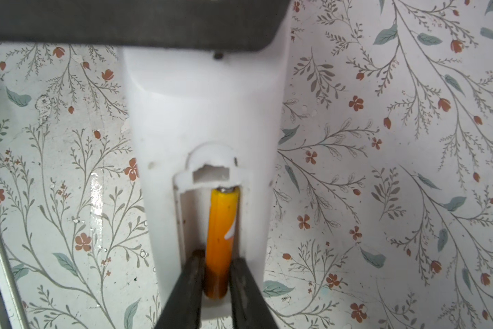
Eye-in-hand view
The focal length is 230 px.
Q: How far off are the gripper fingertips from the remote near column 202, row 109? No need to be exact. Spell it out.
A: seven centimetres
